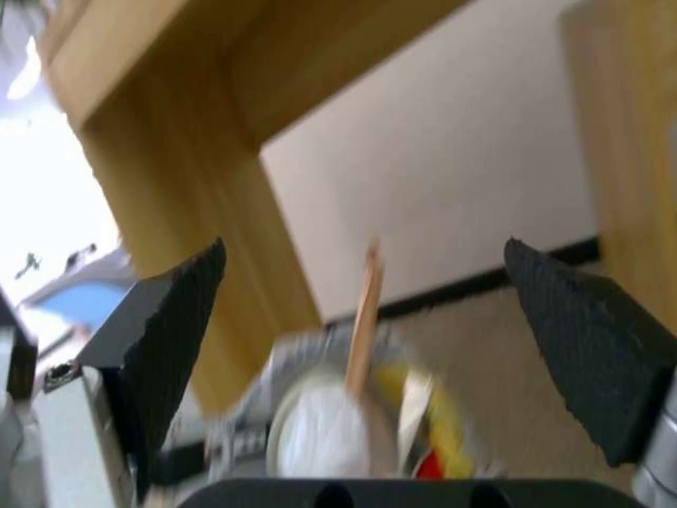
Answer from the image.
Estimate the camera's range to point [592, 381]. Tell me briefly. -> 3.3 inches, roughly.
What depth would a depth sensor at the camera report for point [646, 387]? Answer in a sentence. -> The depth is 2.7 inches.
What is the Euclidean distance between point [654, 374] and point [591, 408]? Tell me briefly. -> Best guess: 0.8 inches.
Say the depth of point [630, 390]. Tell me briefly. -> 2.9 inches from the camera.
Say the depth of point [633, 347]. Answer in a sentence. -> I'd estimate 2.8 inches.
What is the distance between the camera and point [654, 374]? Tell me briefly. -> Around 2.7 inches.
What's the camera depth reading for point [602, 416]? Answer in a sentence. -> Its depth is about 3.2 inches.
